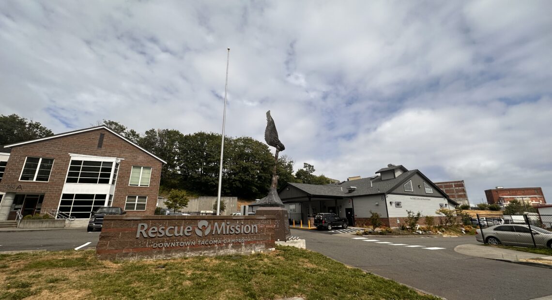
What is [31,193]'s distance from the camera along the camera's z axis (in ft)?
71.0

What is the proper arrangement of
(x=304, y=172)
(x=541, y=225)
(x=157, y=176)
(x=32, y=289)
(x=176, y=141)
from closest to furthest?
(x=32, y=289)
(x=541, y=225)
(x=157, y=176)
(x=176, y=141)
(x=304, y=172)

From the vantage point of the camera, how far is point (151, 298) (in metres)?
4.43

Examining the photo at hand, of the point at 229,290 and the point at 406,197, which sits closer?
the point at 229,290

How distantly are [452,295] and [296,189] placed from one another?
24.8 meters

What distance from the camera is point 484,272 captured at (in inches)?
328

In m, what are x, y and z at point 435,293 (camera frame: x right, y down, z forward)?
(4.14, 3.74, 6.07)

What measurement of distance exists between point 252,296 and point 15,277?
514cm

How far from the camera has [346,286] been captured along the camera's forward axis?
237 inches

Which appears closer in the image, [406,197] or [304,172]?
[406,197]

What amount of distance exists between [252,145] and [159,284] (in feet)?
165

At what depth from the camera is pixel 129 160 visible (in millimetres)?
26328

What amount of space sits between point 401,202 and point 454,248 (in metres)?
14.3

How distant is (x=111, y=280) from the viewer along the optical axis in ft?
17.0

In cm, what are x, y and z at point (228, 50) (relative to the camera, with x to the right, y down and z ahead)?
(-341, -722, 1681)

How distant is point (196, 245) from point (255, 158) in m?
46.8

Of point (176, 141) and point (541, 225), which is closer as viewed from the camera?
point (541, 225)

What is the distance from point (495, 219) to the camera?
29891 mm

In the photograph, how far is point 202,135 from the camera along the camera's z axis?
53219 millimetres

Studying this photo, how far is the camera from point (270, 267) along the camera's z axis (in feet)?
23.2

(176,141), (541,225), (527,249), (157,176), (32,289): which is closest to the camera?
(32,289)

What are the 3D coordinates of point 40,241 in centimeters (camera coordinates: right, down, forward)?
(-1127, 437, 1116)

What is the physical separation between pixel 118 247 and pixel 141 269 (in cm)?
148
